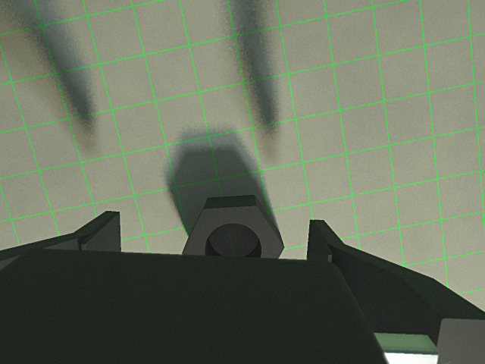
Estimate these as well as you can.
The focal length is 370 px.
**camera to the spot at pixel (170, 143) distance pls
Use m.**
Estimated at 0.172 m.

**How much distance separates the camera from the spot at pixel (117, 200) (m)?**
Looks like 0.177 m.

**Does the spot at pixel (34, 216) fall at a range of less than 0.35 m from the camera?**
Yes

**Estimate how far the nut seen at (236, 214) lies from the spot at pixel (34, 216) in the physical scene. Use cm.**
approx 9.9 cm

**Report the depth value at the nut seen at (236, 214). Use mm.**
Roughly 157 mm from the viewpoint.

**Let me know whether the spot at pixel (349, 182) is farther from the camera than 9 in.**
No

